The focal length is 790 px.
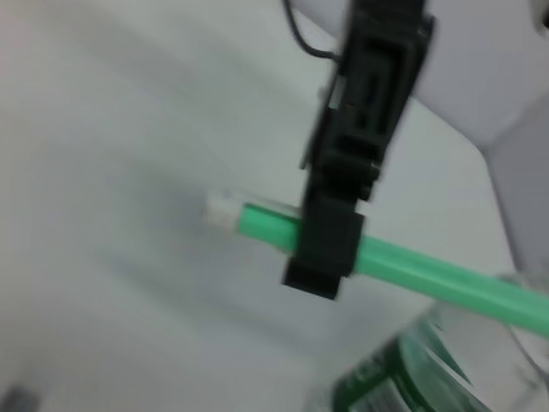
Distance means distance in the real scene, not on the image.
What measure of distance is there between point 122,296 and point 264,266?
0.12 metres

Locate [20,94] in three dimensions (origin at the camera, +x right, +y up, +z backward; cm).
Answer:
(-14.3, 6.3, -45.0)

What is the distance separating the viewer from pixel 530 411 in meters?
0.59

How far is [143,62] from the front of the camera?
21.75 inches

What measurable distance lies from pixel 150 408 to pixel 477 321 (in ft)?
0.51

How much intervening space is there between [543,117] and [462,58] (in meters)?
0.11

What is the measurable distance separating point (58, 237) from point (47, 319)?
0.05 m

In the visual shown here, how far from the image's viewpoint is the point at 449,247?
0.68 meters

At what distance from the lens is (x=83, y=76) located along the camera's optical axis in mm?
498

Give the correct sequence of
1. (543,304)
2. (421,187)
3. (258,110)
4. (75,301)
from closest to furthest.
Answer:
(543,304), (75,301), (258,110), (421,187)

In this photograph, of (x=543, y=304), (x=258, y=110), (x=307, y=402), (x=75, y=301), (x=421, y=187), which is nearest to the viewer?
(x=543, y=304)

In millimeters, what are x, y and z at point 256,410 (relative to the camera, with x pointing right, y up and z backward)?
(-9, -106, -412)

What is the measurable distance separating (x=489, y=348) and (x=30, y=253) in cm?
21.8

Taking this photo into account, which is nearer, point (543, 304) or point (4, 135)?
point (543, 304)

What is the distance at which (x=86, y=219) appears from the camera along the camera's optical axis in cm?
41.9

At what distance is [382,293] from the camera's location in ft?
1.84

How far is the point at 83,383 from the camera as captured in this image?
353mm

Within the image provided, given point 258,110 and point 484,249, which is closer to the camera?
point 258,110

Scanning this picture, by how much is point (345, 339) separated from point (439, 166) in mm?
329

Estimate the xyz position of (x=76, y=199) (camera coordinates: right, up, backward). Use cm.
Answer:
(-10.5, 0.4, -42.4)

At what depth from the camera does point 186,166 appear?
50.7 centimetres

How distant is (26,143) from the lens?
0.43 meters

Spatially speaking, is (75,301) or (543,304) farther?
(75,301)
